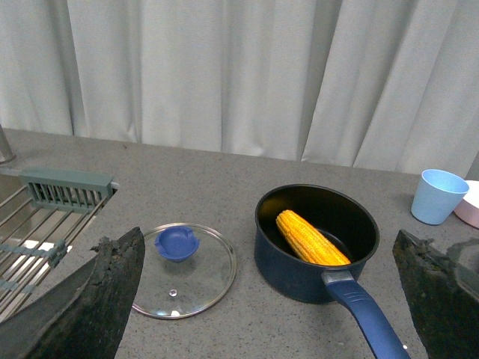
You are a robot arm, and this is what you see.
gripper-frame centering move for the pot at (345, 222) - right by 16cm, then down by 22cm
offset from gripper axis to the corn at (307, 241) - right by 8cm, then down by 20cm
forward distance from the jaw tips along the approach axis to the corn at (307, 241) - 23cm
